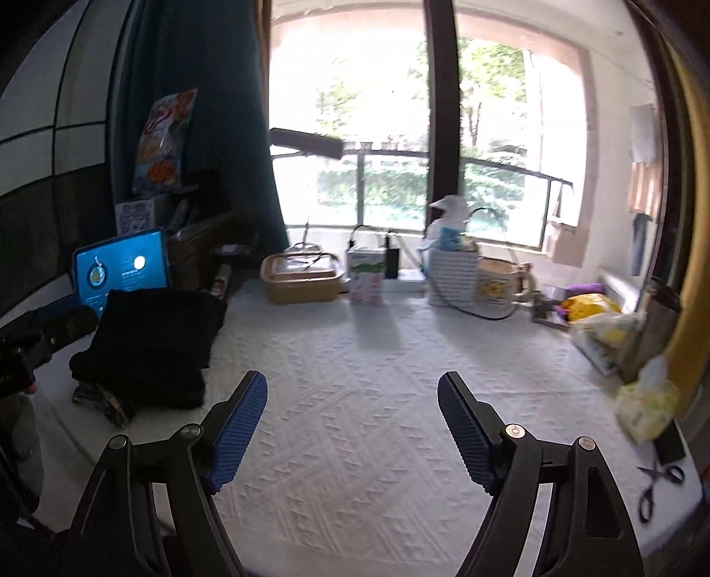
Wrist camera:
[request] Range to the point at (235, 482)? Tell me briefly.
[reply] The point at (235, 482) sits 0.202 m from the camera.
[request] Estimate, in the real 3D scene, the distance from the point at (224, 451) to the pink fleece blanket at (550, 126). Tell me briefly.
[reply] No pink fleece blanket in view, so I can't say.
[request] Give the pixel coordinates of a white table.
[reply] (377, 377)
